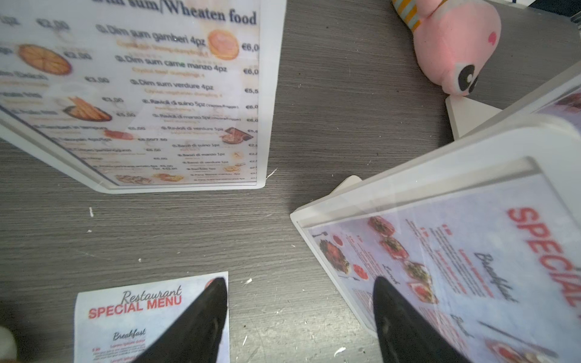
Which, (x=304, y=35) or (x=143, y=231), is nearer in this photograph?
(x=143, y=231)

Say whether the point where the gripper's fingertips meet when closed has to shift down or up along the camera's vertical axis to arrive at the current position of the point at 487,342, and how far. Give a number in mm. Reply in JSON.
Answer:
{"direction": "down", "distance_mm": 38}

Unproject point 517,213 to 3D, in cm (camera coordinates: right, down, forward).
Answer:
(8.4, 1.4, 7.7)

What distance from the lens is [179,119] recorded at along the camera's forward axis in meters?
0.13

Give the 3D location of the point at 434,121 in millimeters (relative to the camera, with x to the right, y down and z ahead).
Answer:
(220, -79, 322)

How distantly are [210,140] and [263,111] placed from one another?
50mm

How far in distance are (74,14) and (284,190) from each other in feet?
0.67

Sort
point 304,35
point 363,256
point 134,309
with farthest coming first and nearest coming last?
point 304,35 > point 134,309 > point 363,256

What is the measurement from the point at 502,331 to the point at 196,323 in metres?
0.14

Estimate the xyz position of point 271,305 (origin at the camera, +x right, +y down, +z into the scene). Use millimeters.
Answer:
(-28, 139, 229)

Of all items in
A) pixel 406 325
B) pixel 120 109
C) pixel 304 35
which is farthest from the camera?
pixel 304 35

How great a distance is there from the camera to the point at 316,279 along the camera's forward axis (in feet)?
0.80

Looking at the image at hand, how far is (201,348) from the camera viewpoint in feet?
0.25

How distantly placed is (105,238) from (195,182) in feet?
0.34

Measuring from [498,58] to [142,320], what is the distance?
657 mm

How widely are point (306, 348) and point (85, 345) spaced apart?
0.22 metres

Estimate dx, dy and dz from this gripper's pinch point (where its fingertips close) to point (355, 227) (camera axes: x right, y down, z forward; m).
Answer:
(0.045, -0.012, 0.061)

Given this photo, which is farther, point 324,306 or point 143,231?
point 324,306

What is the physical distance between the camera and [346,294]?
0.765 feet

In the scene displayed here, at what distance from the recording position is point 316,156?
268 mm

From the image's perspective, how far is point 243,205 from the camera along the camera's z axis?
0.24 metres

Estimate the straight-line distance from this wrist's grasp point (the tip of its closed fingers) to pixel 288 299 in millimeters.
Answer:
162

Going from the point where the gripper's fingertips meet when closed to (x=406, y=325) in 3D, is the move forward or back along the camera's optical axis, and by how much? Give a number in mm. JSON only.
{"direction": "back", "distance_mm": 27}

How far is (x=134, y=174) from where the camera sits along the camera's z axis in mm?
182

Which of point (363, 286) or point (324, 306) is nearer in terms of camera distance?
point (363, 286)

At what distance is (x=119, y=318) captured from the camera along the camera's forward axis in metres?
0.20

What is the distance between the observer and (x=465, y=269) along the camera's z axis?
101 millimetres
